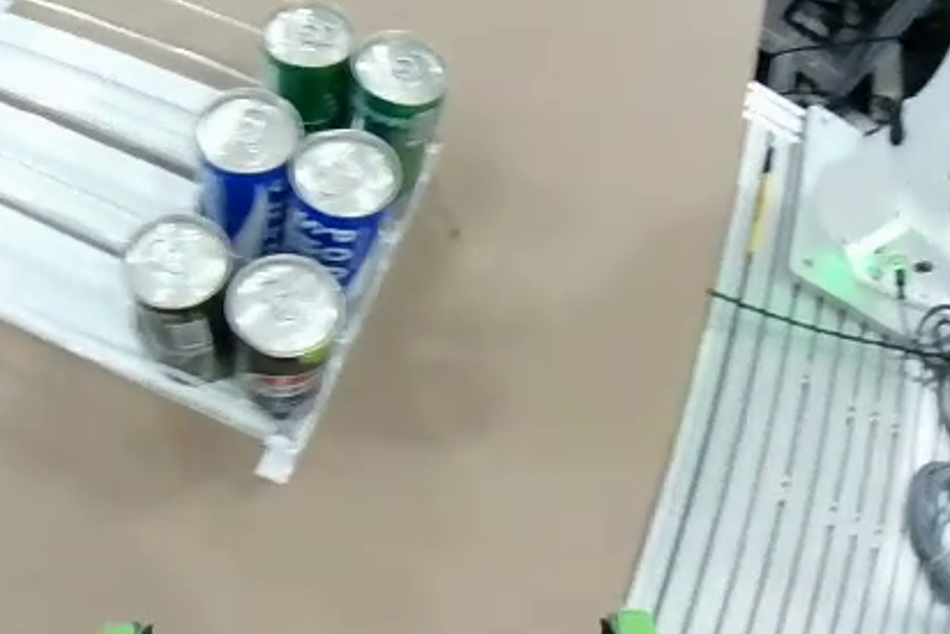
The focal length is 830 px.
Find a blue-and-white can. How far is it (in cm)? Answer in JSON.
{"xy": [247, 132], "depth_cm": 39.3}
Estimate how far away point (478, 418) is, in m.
0.51
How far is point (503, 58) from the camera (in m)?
0.62
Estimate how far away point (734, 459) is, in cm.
68.0
